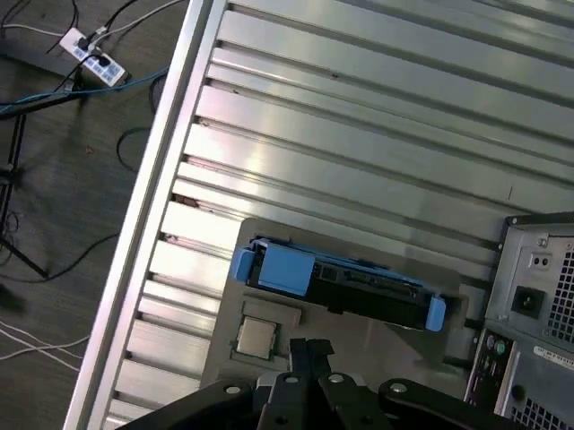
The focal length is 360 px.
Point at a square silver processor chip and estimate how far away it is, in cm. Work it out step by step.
Position in the image: (256, 338)
Endpoints: (238, 333), (273, 342)
Span in the image = √((273 − 238)² + (342 − 333)²) = 36 px
Real span ≈ 3.3 cm
Distance = focal length × real span ÷ span in the image = 360 × 3.3 ÷ 36 = 33.0 cm
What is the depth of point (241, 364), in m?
0.328
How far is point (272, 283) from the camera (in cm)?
18.7
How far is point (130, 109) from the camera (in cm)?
119.8
